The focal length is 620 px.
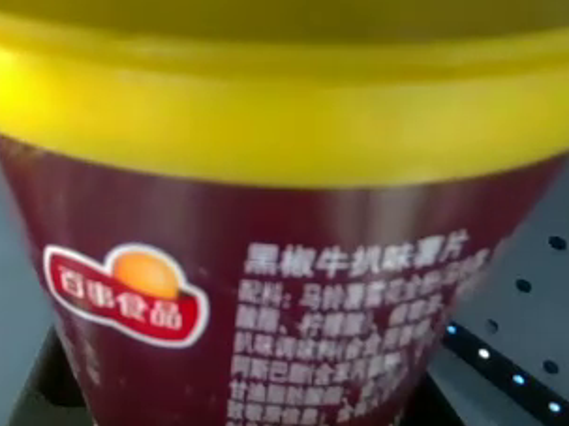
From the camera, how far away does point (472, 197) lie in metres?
0.053

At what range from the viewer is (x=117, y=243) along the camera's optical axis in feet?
0.165

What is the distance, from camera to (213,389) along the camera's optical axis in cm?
5.9

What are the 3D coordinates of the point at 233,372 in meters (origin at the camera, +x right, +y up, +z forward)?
(-0.005, -0.015, 0.058)

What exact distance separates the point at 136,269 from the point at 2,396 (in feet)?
0.842

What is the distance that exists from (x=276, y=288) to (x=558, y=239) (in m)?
0.207

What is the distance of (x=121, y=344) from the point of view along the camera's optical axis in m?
0.058

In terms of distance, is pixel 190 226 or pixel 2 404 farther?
pixel 2 404

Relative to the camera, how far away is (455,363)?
0.891 feet

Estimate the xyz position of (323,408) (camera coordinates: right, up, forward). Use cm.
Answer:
(0.4, -2.0, 6.3)

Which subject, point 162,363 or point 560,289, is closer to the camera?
point 162,363

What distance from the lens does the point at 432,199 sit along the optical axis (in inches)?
1.97

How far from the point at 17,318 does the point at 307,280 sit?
28.1 cm

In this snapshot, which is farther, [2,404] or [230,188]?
[2,404]

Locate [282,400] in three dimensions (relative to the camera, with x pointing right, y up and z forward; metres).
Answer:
(0.000, -0.018, 0.061)

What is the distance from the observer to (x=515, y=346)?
262 mm

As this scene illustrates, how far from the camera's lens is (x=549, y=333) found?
251 millimetres

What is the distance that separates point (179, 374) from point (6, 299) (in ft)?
0.911

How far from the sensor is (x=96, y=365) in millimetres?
62

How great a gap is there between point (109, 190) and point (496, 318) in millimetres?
241
